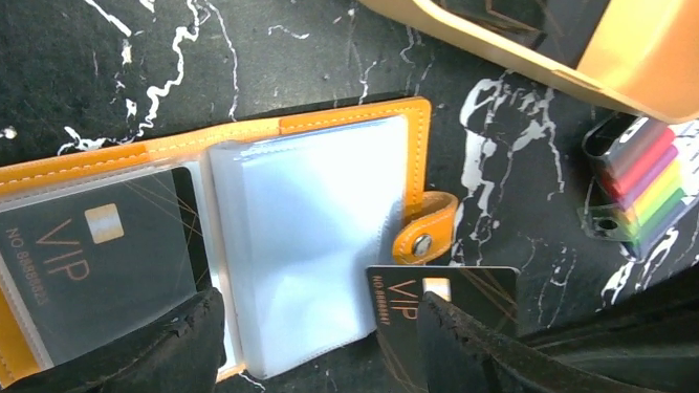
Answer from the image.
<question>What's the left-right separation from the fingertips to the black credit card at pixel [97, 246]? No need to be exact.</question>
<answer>left: 7 centimetres</answer>
